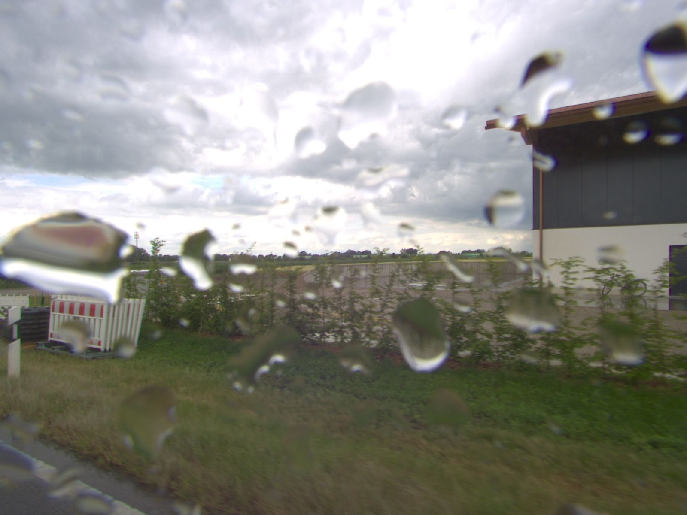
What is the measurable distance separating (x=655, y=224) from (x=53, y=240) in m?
27.6

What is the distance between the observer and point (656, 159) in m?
18.8

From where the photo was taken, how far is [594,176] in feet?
65.5

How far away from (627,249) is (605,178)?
3280mm

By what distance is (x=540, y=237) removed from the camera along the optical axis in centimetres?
2109

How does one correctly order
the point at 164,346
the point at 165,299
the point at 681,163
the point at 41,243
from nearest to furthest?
the point at 164,346, the point at 165,299, the point at 681,163, the point at 41,243

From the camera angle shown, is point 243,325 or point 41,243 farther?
point 41,243

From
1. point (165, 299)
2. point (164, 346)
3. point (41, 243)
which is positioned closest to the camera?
point (164, 346)

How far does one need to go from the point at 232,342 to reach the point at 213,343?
1.52ft

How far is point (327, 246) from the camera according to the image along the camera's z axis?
8.34 meters

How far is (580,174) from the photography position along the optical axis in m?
20.2

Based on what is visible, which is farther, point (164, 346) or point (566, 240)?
point (566, 240)

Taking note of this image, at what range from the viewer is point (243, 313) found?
9.62m

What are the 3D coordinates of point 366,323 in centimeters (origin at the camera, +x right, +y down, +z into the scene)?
(41, 119, 785)

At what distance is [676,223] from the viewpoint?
1840cm

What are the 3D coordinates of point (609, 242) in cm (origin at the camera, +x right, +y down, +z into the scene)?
(1216, -65, 1961)

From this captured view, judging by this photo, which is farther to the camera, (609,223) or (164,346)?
(609,223)

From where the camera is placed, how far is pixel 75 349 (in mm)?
9485

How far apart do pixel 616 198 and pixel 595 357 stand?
13565 mm

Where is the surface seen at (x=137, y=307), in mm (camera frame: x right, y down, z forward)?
(-4489, 1059, 9039)

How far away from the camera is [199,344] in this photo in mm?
9052

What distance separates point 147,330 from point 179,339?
4.47 ft

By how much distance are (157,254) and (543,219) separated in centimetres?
1783
